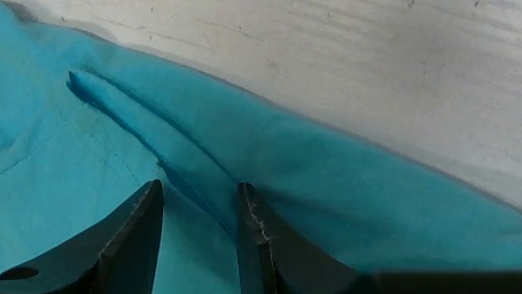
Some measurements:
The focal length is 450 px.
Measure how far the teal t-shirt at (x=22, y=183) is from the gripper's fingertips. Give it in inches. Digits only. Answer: 3.0
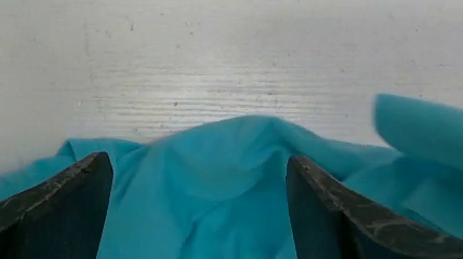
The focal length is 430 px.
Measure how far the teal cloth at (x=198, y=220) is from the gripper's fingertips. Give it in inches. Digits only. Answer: 6.5
